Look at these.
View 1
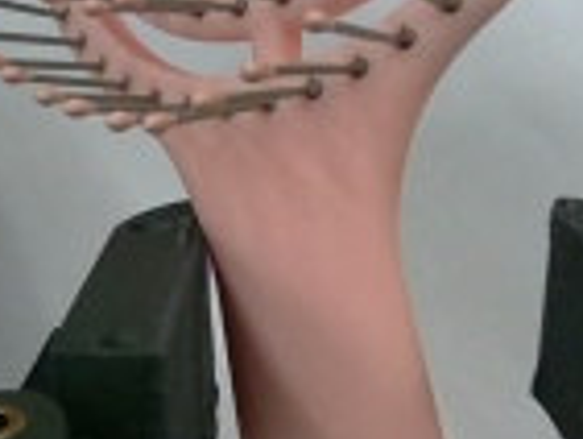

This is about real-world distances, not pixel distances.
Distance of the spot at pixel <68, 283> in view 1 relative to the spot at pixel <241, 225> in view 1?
0.108 metres
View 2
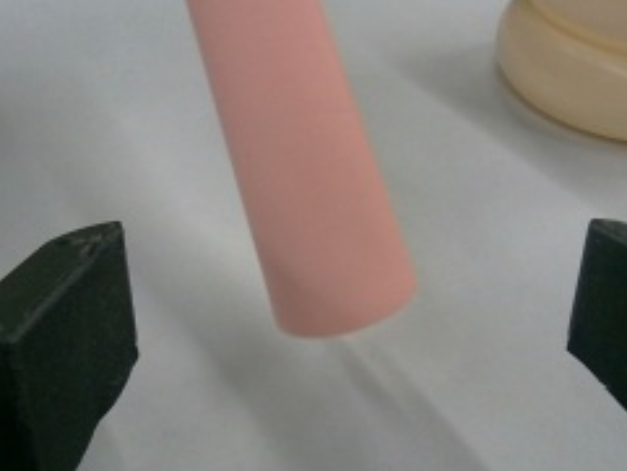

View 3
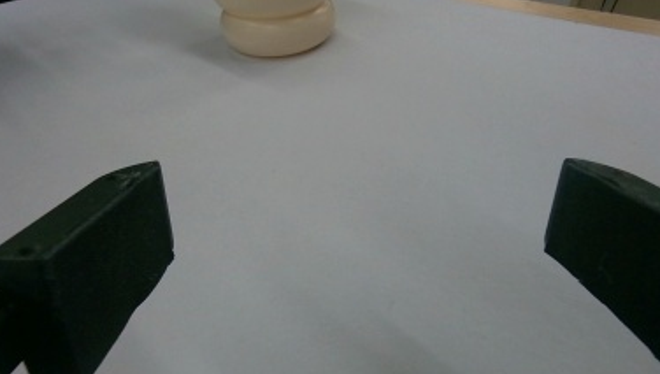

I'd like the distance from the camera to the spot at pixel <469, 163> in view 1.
0.226 metres
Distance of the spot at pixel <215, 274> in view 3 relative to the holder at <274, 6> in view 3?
0.216 metres
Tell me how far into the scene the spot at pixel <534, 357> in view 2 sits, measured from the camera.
0.144 metres
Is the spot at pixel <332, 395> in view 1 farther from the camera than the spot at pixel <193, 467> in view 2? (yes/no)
no
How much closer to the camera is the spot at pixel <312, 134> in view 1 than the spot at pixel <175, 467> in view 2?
0.023 metres
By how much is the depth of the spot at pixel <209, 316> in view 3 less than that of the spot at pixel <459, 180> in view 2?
0.040 metres
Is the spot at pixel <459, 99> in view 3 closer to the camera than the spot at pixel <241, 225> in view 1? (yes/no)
no
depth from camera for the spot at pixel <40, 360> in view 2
0.069 metres
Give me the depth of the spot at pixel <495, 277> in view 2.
0.164 metres
